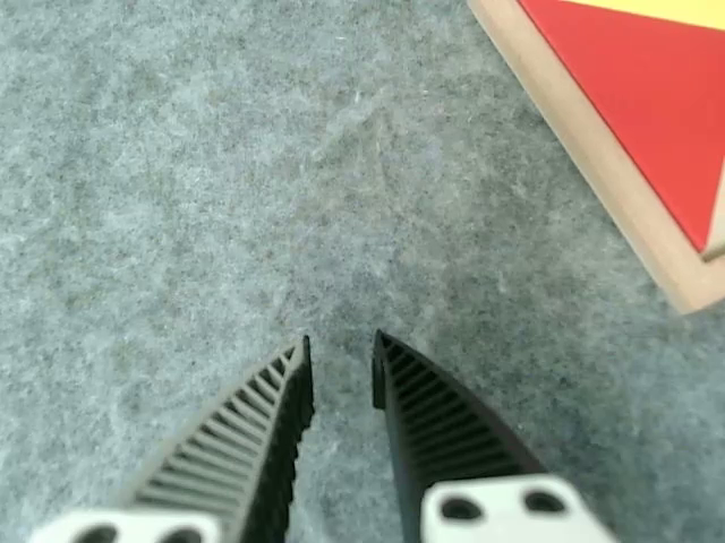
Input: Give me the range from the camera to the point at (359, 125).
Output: About 0.149 metres from the camera.
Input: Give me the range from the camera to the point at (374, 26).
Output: About 0.153 metres from the camera.
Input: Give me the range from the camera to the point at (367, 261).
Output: About 0.143 metres from the camera.
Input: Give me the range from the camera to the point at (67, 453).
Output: About 0.146 metres from the camera.
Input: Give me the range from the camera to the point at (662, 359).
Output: About 0.134 metres from the camera.
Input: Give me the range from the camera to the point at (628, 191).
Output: About 0.139 metres from the camera.
